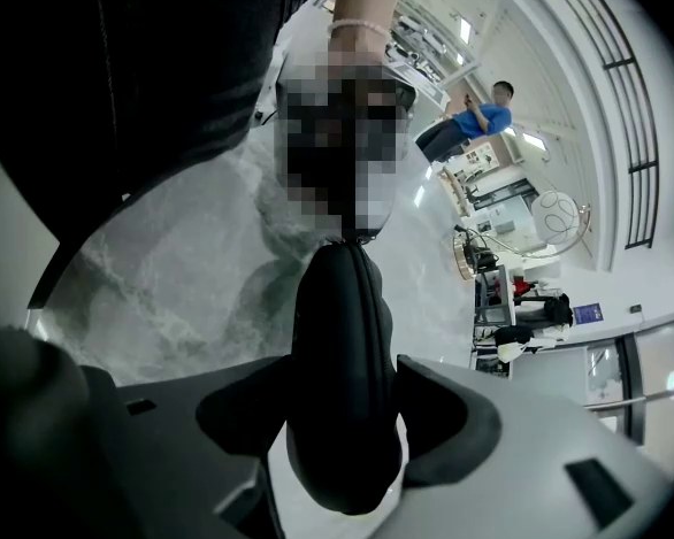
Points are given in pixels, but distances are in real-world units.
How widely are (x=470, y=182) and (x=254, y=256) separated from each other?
6379mm

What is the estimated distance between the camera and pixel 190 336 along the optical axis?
0.352ft

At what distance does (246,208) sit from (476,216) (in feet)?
17.891

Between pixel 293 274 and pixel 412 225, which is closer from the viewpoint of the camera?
pixel 293 274

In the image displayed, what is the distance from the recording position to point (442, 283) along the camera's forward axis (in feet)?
1.150

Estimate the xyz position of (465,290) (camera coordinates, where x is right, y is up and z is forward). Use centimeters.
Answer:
(38.6, -6.1, 44.6)

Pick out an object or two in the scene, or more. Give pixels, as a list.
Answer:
- case [341,353]

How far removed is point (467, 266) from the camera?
428mm

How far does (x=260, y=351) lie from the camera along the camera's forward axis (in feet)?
0.444

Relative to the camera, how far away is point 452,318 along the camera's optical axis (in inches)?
13.83

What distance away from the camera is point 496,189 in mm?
3775

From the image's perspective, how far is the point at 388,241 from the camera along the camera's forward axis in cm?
26.2

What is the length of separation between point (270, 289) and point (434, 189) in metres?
0.565

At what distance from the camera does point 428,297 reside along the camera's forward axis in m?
0.299

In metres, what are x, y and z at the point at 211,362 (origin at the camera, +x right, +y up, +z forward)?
(-0.100, -0.073, 0.111)

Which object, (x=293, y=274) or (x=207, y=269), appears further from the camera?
(x=293, y=274)

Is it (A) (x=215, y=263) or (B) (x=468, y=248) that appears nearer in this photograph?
(A) (x=215, y=263)

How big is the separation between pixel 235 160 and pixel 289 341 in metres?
0.193
